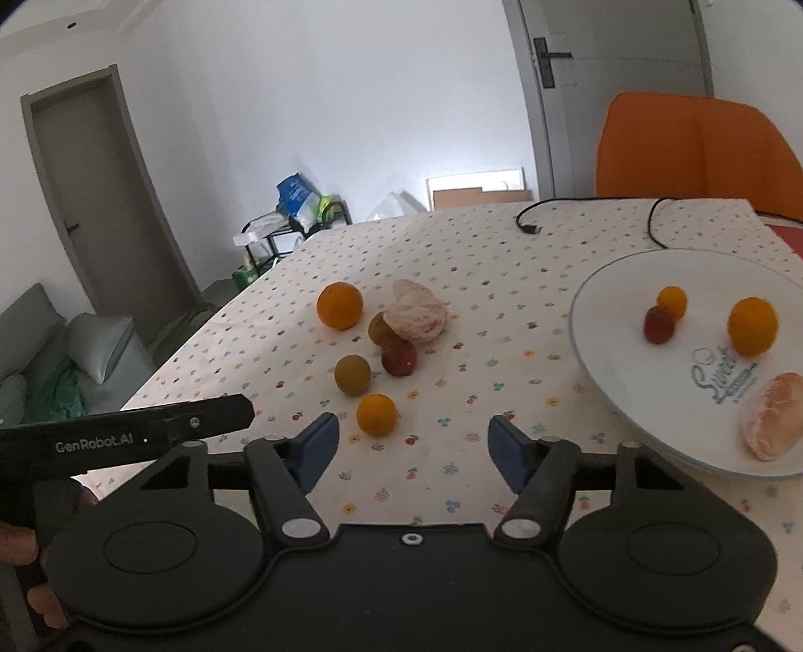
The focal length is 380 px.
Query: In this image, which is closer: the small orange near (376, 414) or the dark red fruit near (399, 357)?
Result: The small orange
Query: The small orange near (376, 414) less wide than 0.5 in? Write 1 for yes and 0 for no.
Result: 0
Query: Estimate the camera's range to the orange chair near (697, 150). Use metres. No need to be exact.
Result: 0.50 m
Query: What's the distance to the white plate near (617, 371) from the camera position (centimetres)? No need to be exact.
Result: 19 cm
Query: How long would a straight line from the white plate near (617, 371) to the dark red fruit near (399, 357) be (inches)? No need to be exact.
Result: 6 in
